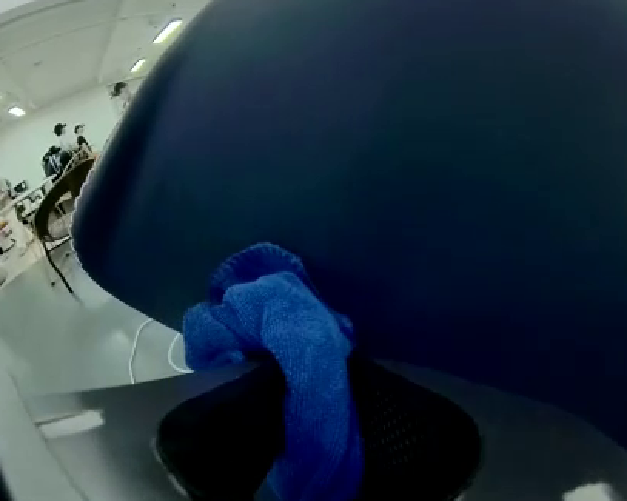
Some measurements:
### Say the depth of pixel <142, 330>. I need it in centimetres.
approximately 87.4 cm

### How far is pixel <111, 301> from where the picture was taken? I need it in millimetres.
approximately 1044 mm

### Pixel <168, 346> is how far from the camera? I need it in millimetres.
approximately 806 mm

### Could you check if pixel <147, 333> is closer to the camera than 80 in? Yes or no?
yes

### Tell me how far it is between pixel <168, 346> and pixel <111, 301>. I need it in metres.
approximately 0.590 m

